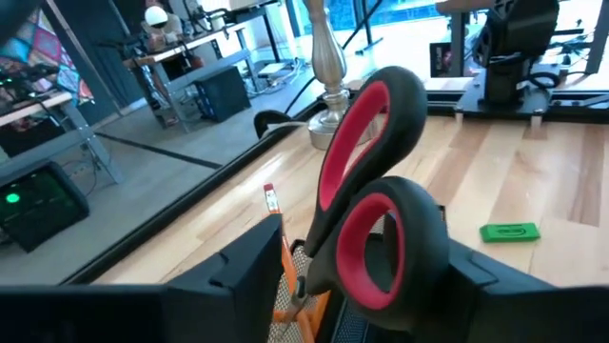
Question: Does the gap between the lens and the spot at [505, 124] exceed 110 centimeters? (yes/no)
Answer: no

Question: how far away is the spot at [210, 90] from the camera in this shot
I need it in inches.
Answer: 125.5 inches

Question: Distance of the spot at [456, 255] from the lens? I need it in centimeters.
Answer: 7.0 centimeters

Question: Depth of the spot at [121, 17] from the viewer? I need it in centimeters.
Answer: 353.0 centimeters

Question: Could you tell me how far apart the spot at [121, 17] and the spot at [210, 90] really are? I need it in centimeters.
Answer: 152.7 centimeters

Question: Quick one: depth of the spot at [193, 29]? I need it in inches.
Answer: 133.1 inches

